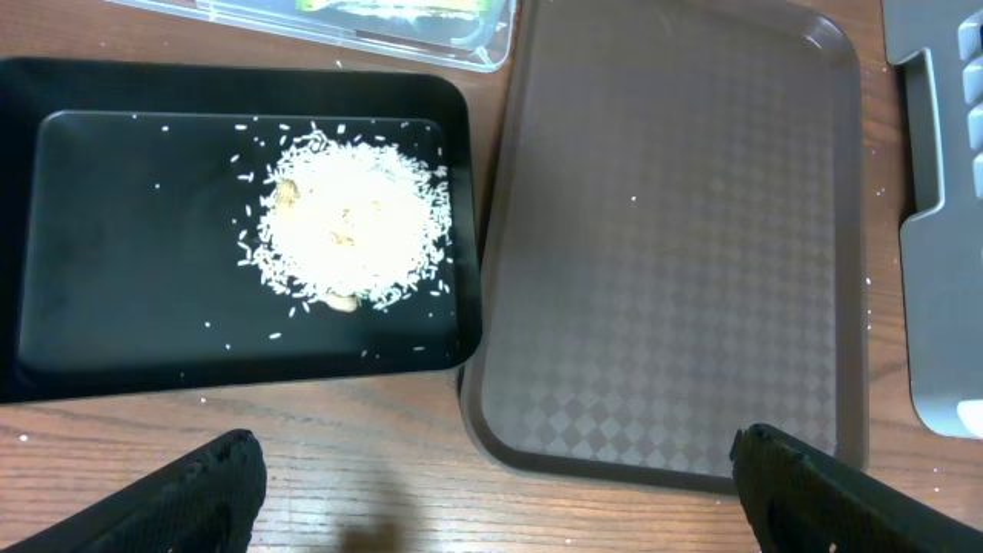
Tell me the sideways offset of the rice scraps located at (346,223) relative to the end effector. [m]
0.095 m left
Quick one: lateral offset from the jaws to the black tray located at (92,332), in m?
0.233 m left
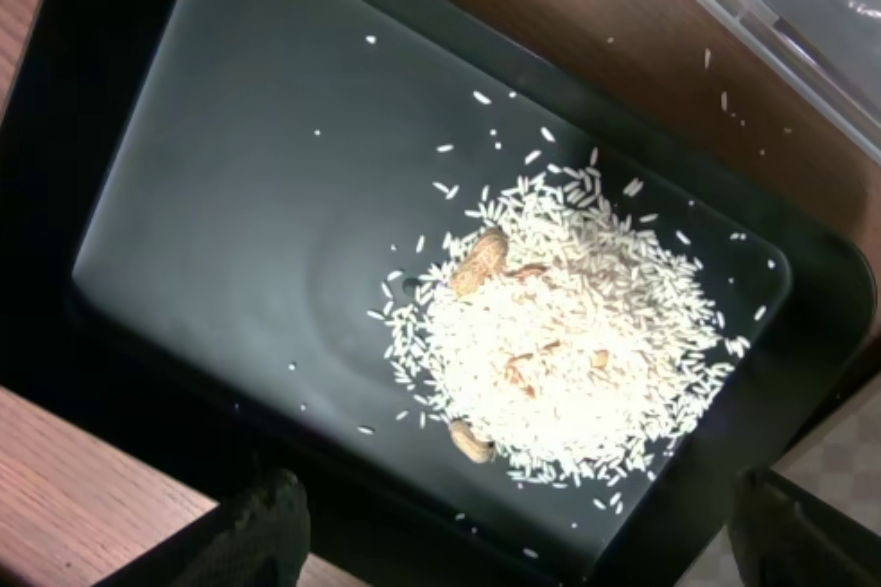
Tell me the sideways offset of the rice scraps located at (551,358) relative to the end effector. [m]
0.015 m right
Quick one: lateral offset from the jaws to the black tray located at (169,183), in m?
0.132 m left
